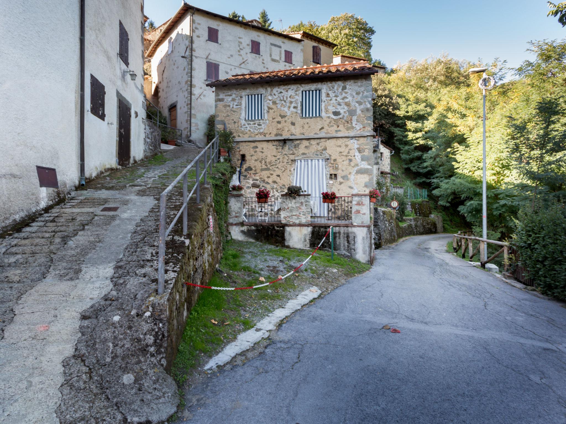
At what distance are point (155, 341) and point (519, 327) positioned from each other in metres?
5.73

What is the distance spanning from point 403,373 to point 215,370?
2084mm

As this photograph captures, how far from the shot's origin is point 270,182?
1305 cm

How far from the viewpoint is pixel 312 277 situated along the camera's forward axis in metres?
7.97

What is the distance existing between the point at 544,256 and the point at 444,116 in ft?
88.8

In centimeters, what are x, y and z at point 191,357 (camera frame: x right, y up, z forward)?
(-99, -158, 361)

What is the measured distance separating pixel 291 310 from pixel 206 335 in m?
1.92

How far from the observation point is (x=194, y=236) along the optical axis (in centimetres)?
477

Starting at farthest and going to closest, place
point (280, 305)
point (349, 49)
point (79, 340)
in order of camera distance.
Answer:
point (349, 49)
point (280, 305)
point (79, 340)

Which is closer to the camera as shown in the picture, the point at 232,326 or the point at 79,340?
the point at 79,340

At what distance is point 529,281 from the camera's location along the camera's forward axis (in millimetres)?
8992

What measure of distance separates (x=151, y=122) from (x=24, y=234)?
34.2ft

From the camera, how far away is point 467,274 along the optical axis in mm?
10328

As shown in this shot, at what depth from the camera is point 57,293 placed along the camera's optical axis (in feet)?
11.8

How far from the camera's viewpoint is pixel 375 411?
3.06m

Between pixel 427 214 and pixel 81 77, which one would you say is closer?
pixel 81 77

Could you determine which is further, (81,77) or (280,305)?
(81,77)

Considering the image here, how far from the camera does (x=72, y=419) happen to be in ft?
8.14

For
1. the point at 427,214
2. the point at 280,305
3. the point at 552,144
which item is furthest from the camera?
the point at 427,214

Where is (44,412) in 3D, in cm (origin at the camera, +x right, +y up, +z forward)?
(-176, -148, 246)

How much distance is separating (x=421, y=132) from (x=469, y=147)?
958 cm

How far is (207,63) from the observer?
20.1m

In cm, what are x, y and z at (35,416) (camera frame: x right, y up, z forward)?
(-179, -149, 242)
